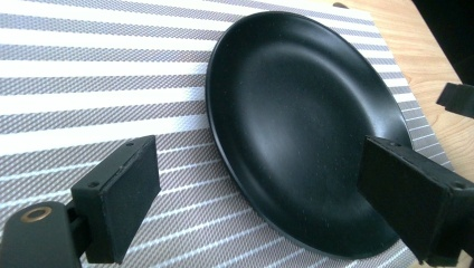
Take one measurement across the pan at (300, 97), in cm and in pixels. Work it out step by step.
Real span ≈ 19.7 cm
Opposite edges: (234, 23), (388, 247)
Span in pixels = √((388 - 234)² + (247 - 23)²) = 272 px
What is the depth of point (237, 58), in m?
0.189
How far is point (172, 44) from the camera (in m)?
0.185
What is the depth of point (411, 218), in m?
0.070
